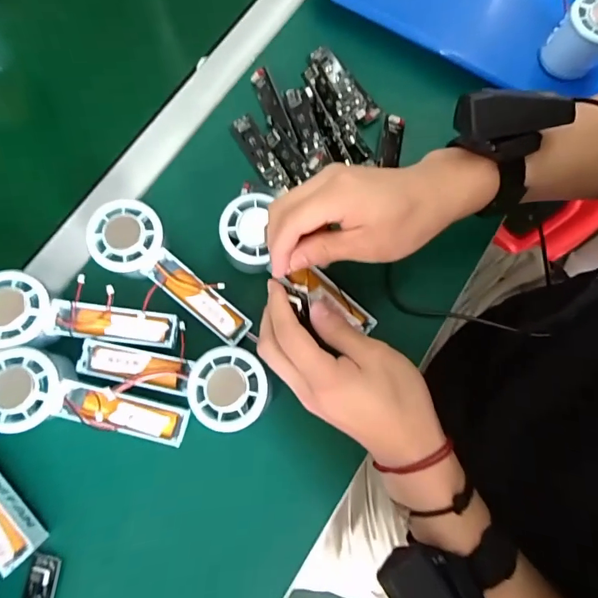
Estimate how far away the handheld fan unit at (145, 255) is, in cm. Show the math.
Opposite edges: (87, 224), (251, 324)
Physical span ≈ 15.8 cm
Span in the image = sqrt((251 - 87)^2 + (324 - 224)^2) = 192 px
Focal length ≈ 440 px
Depth = focal length * physical span / span in the image = 440 * 15.8 / 192 = 36.2 cm
